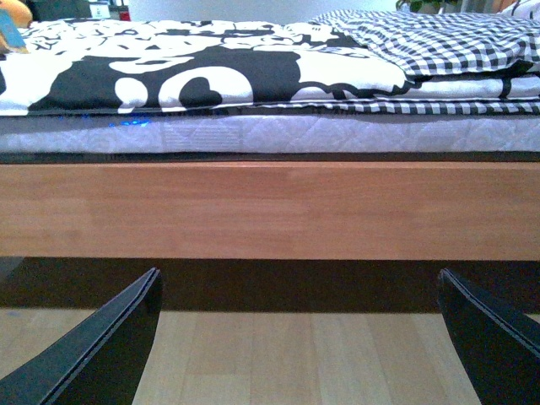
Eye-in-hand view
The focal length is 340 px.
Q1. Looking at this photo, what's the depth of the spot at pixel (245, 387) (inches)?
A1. Seen from the camera, the spot at pixel (245, 387) lies at a depth of 23.1in.

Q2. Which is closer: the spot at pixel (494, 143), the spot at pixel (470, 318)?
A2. From the camera's viewpoint, the closer of the spot at pixel (494, 143) and the spot at pixel (470, 318) is the spot at pixel (470, 318).

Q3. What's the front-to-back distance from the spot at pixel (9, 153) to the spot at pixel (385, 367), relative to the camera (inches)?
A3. The spot at pixel (385, 367) sits deeper in the scene than the spot at pixel (9, 153), by 6.3in.

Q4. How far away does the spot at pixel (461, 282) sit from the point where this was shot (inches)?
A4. The distance from the camera to the spot at pixel (461, 282) comes out to 3.5in.

